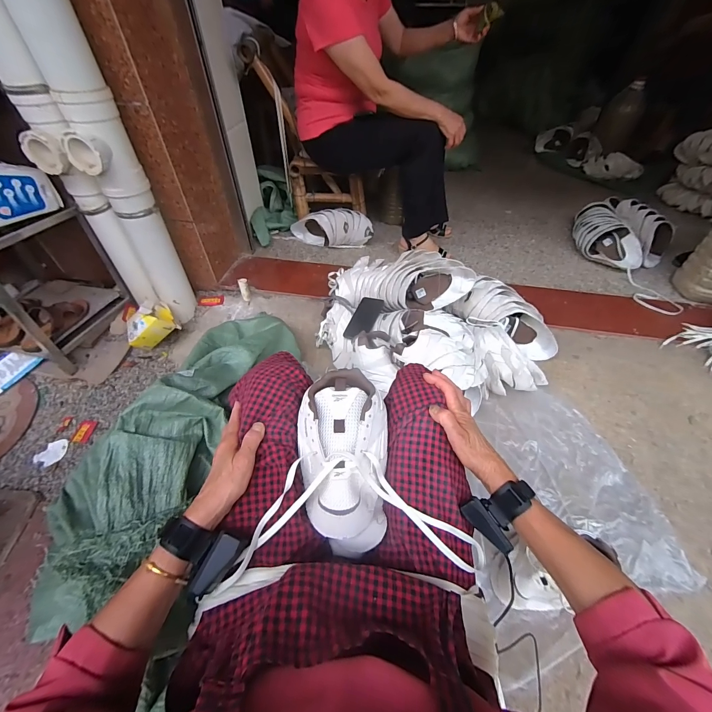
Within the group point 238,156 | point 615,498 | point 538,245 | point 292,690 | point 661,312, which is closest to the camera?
point 292,690

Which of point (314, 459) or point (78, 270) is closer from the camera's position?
point (314, 459)

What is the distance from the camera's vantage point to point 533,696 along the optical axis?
598mm

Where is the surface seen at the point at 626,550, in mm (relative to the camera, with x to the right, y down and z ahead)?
(585, 421, 699)

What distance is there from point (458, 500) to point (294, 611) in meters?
0.24

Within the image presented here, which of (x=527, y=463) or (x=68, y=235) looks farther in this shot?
(x=68, y=235)

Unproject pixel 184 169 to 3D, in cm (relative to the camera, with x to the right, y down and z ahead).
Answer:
(-50.9, -55.1, 95.7)

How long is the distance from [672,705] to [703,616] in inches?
27.10

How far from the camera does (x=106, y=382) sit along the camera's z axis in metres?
1.02

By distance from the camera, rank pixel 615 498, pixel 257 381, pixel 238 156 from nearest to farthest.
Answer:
pixel 257 381 < pixel 615 498 < pixel 238 156

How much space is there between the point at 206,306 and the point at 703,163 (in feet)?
7.29

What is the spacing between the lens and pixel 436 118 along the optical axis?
99.1 cm

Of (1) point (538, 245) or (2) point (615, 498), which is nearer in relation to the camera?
(2) point (615, 498)

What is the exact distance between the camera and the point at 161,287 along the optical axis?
1079 mm

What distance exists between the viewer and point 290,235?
1.43 meters

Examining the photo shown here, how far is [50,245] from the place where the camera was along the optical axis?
1186 millimetres

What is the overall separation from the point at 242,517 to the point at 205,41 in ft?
4.03

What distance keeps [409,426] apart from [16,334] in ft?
4.18

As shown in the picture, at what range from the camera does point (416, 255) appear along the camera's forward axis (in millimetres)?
1001

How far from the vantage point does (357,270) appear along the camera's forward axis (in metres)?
1.05

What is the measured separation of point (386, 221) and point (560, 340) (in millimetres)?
897

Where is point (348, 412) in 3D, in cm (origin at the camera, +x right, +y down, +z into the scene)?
(-1.1, 7.9, 44.8)

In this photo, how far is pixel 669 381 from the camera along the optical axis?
3.157 feet
